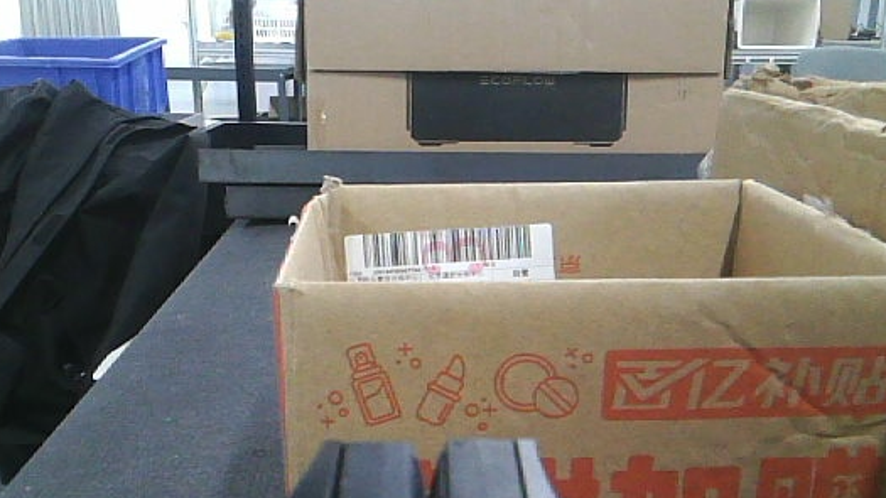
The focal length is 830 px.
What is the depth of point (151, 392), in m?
0.530
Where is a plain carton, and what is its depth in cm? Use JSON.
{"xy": [854, 161], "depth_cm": 30.6}
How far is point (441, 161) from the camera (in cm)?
89.7
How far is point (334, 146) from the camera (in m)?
0.928
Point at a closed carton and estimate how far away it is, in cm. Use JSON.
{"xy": [517, 17], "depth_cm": 89.4}
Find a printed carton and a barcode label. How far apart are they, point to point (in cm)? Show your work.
Printed carton: pixel (702, 397), depth ≈ 24.7 cm
Barcode label: pixel (449, 250), depth ≈ 37.7 cm
Gap across the image ≈ 8.2 cm
Depth gap = 37.7 − 24.7 = 13.0 cm
Total distance = √(gap across the image² + depth gap²) = √(8.2² + 13.0²) = 15.4 cm
